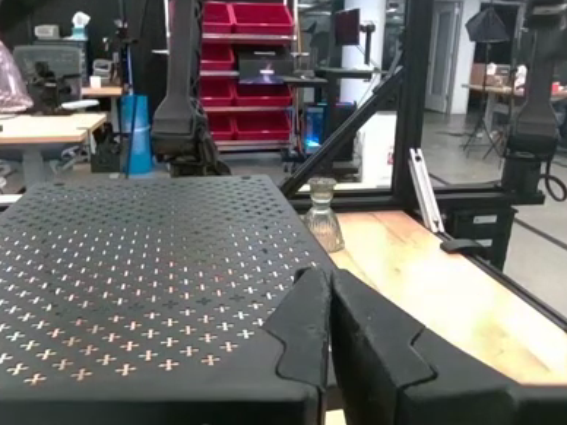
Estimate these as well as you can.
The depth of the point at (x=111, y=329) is 20.1 centimeters.
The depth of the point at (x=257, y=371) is 6.1 centimeters.
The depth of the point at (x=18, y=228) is 30.0 centimeters.
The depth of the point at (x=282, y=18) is 436.4 centimeters.
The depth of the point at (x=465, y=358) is 6.5 centimeters.
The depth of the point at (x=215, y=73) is 436.8 centimeters.
